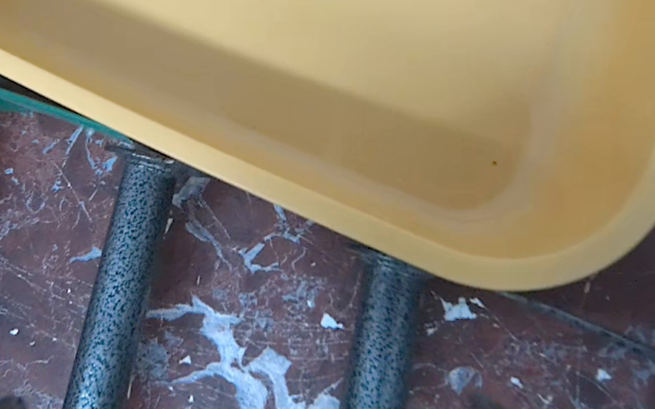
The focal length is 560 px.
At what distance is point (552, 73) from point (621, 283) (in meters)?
0.080

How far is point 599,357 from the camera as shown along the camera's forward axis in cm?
23.8

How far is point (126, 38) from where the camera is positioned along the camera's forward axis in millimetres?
257

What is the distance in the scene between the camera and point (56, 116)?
250 mm

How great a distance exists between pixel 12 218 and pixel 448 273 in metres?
0.200

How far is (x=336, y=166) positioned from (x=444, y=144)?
4.6 centimetres

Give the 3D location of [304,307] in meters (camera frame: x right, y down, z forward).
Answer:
(-0.012, 0.038, 0.245)

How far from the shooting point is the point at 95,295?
0.691 ft

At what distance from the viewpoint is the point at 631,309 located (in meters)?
0.240

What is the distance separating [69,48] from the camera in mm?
258

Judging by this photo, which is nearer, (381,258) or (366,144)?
(381,258)

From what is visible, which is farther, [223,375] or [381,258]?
[223,375]

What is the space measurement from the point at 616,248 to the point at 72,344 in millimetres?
209

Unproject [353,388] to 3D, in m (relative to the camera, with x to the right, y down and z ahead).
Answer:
(0.007, 0.057, 0.213)

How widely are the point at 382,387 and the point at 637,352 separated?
0.098 m

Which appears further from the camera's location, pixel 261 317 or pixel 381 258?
pixel 261 317

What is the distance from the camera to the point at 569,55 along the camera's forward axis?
249 mm

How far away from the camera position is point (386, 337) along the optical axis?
0.211m

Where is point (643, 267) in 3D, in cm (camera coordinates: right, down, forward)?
(11.7, 1.9, 24.1)

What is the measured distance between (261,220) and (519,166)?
0.356 ft

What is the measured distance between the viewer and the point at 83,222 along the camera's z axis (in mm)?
253
